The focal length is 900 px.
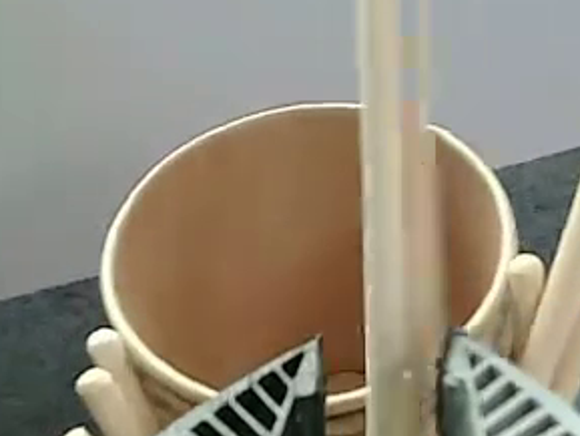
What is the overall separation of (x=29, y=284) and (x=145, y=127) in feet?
0.322

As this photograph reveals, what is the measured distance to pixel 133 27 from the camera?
1.163 feet

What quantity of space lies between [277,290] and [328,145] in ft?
0.127

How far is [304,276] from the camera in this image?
0.213 m

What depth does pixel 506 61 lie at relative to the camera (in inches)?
15.88

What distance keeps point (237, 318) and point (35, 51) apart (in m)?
0.188

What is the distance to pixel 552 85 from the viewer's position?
41.8 centimetres

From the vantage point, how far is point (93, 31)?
352 mm

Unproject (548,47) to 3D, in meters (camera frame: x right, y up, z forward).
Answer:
(0.117, 0.077, 0.404)

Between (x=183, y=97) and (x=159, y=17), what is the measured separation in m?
0.037

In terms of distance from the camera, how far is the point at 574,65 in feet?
1.356

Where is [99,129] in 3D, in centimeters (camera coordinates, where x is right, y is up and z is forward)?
(-7.8, 3.6, 38.0)

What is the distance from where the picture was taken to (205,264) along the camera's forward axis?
0.640 feet

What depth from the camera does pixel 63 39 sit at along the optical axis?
352mm

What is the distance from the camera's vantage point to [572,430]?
3.90 inches

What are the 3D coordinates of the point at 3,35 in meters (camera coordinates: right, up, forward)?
(-0.105, 0.067, 0.345)
